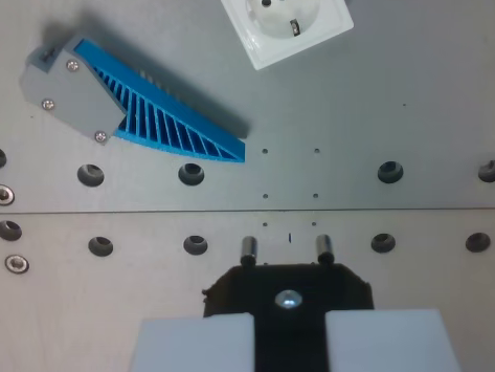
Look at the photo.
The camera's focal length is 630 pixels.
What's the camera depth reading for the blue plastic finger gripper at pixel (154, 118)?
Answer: About 399 millimeters.
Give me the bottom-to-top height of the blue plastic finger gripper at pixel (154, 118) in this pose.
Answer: It stands 35 millimeters high.
